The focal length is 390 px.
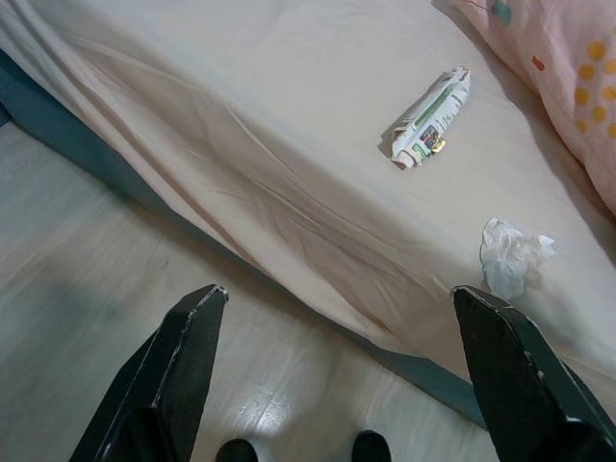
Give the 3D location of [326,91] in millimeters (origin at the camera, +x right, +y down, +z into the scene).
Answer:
(20, -131, 383)

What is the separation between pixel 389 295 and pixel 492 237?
0.410 feet

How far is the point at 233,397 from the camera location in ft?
2.135

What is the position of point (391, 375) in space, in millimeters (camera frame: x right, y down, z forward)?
(161, 285, 740)

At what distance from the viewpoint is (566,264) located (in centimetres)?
38.6

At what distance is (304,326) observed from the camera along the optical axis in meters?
0.727

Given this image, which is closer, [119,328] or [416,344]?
[416,344]

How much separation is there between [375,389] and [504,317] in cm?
70.2

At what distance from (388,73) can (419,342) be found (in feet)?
1.013

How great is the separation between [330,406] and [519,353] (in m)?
0.678

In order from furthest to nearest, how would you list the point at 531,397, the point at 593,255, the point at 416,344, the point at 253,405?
the point at 253,405 → the point at 416,344 → the point at 593,255 → the point at 531,397

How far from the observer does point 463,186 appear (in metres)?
0.386

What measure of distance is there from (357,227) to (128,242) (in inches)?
19.71

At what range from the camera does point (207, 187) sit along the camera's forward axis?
1.424 ft

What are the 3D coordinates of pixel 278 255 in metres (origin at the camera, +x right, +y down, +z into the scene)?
(-0.034, 0.035, 0.467)

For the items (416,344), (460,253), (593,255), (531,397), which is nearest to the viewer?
(531,397)

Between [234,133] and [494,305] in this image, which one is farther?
[234,133]

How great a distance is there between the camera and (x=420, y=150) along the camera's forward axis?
14.91 inches

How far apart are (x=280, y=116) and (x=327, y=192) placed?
0.081 metres

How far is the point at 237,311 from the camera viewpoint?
705mm

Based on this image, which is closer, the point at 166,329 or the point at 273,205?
the point at 166,329

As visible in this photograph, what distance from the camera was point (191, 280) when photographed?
0.709m

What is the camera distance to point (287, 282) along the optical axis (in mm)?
480
